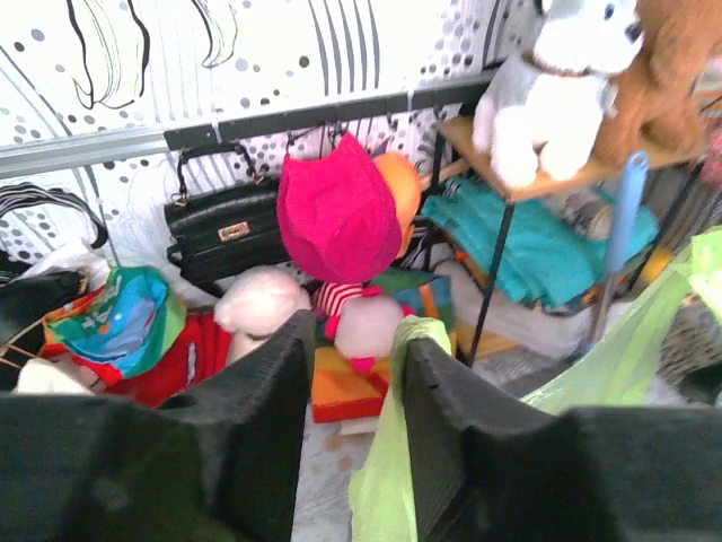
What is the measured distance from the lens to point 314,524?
0.614 m

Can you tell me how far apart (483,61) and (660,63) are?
247 millimetres

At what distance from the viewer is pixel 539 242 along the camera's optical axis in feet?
1.989

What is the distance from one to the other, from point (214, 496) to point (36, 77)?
619mm

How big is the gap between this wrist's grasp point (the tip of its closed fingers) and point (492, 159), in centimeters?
45.0

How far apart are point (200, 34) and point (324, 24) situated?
15.1cm

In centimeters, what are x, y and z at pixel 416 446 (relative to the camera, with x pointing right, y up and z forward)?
(1.3, -4.0, 10.5)

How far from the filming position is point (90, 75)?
0.512m

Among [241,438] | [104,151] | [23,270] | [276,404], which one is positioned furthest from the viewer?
[23,270]

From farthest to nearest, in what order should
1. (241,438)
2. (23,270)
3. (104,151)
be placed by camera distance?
(23,270), (104,151), (241,438)

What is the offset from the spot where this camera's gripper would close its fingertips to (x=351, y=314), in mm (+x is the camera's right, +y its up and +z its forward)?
(-15, -45, 588)

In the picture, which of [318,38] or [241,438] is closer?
[241,438]

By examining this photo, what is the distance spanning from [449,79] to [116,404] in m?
0.691

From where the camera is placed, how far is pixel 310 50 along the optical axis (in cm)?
56.4

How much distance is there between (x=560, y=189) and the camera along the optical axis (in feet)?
1.741

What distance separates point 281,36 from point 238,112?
11.2 centimetres

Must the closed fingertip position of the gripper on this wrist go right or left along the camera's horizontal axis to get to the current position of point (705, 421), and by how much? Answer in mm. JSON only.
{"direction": "right", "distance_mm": 29}

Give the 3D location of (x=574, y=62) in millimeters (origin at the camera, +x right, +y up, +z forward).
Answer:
(217, 219, 443)

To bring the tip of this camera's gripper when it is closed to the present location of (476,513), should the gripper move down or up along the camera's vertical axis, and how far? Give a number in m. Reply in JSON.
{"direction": "down", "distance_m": 0.018}

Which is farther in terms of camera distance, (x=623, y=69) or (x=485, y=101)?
(x=485, y=101)

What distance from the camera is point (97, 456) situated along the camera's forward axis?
0.113 feet

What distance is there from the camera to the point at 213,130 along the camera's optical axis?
589 millimetres

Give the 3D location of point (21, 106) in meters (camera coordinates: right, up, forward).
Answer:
(-0.401, 0.202, 0.513)

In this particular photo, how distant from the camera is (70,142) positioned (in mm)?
551

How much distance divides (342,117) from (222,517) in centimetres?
62.0

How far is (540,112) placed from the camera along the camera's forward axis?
1.607 feet
